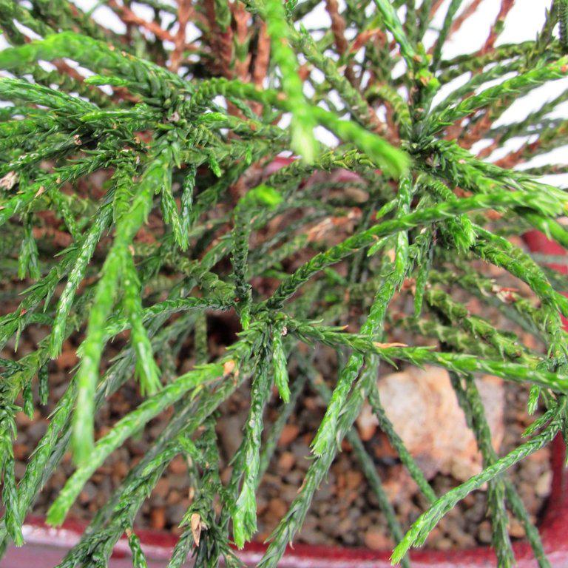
If I'm looking through this camera, how far away is the light colored rock?
=> 17.0 centimeters
Quick check: width of the light colored rock?
=> 2.5 centimeters
